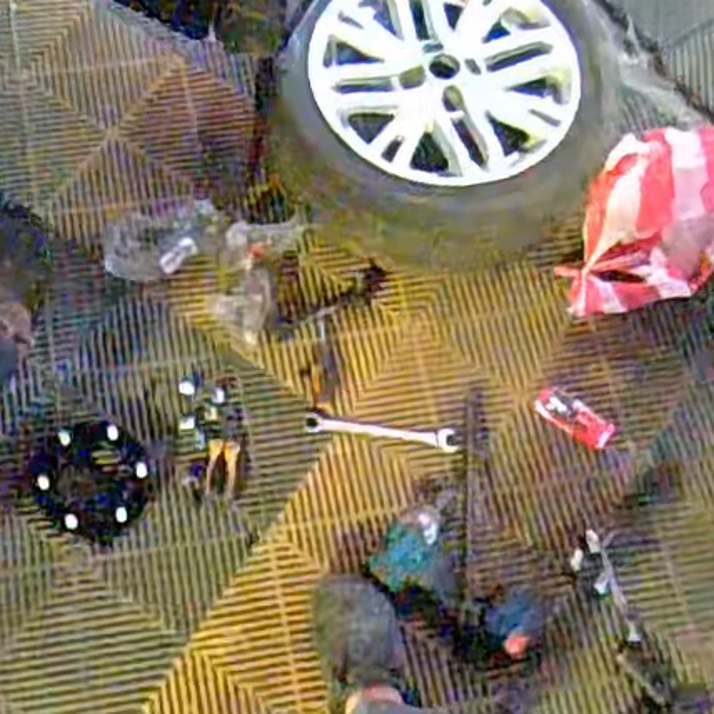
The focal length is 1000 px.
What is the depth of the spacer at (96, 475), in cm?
143.3
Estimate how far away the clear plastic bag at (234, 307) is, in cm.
154.5
